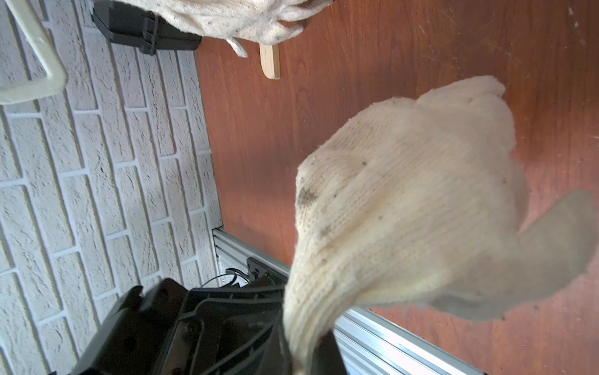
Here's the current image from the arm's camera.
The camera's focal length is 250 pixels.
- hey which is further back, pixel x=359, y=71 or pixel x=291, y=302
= pixel x=359, y=71
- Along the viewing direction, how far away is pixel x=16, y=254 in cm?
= 49.5
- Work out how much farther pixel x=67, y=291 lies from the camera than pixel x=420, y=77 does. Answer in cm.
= 33.1
